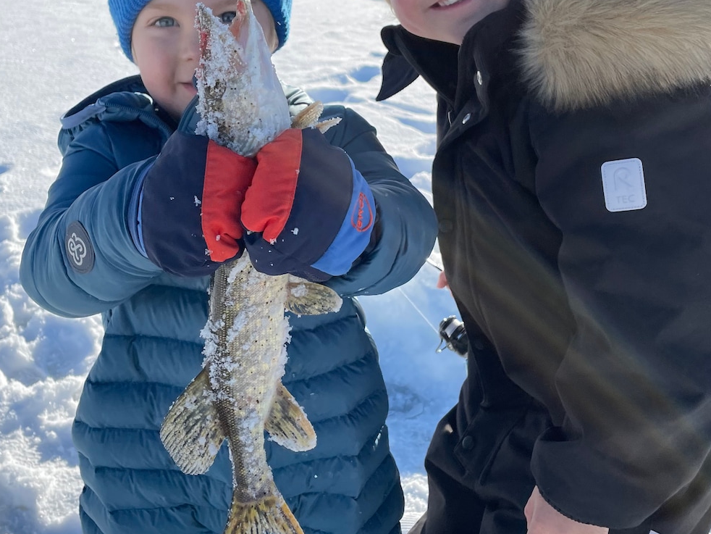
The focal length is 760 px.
The blue mitten near column 306, row 209 — how wide is it in reality?
1. 2.5 inches 2. 4.3 inches
Answer: 2
How far does the camera sit from the teal puffer snowsuit near column 193, row 510?
1. 28.2 inches 2. 56.5 inches
Answer: 1
what depth is the blue mitten near column 306, row 209 at
1. 3.3 inches 2. 6.2 inches 3. 11.5 inches 4. 21.4 inches
Answer: 4
